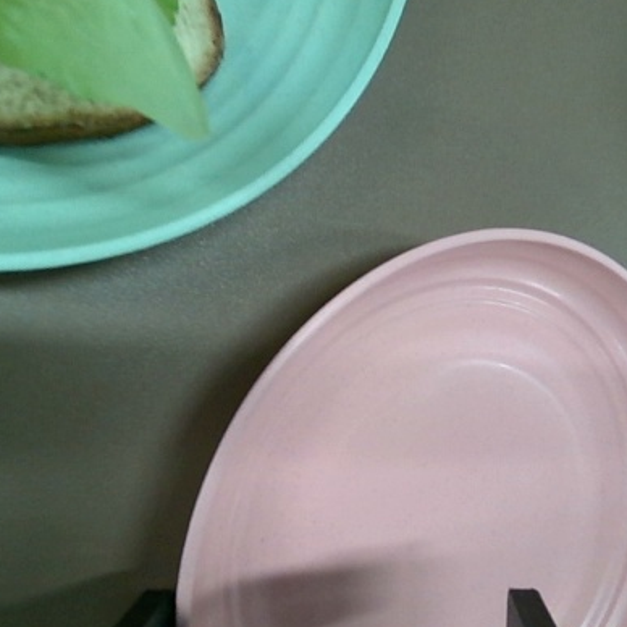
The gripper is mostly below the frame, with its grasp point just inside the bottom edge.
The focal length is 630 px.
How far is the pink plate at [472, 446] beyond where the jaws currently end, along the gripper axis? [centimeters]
4.6 centimeters
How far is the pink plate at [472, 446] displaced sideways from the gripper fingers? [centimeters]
Right 4.0 centimeters
